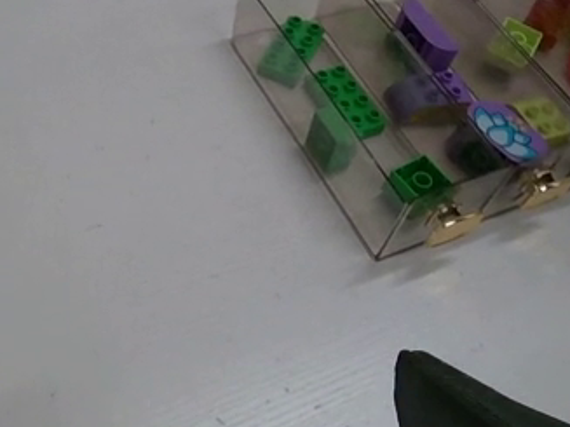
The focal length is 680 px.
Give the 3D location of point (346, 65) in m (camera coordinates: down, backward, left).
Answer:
(-0.109, -0.532, -0.044)

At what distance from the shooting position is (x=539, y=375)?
0.425 metres

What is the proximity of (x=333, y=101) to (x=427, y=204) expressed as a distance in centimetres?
8.8

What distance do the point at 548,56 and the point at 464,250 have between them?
0.201 metres

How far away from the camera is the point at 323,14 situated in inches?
21.29

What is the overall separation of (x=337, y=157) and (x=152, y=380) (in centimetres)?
18.3

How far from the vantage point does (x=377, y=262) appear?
0.452 m

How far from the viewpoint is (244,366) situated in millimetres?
388

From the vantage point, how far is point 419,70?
48.6cm

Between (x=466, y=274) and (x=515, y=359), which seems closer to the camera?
(x=515, y=359)

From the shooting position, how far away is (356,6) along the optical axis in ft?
1.769

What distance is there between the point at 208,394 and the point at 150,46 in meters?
0.280

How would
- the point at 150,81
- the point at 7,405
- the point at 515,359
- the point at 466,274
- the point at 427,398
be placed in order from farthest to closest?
1. the point at 150,81
2. the point at 466,274
3. the point at 515,359
4. the point at 7,405
5. the point at 427,398

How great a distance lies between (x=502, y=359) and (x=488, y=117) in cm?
16.4

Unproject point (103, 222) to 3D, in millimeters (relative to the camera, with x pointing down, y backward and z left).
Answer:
(6, -426, 115)

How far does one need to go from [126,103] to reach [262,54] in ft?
0.334

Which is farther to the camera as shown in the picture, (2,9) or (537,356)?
(2,9)

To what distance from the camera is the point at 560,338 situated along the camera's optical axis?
444 mm

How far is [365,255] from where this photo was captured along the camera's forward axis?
0.453 metres

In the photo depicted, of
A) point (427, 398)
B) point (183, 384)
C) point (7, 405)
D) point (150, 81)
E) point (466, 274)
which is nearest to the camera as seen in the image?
point (427, 398)

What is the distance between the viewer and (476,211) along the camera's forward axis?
44.1 centimetres

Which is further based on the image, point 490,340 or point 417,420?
point 490,340

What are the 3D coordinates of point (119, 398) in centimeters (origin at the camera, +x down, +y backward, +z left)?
(10.1, -36.1, 9.1)
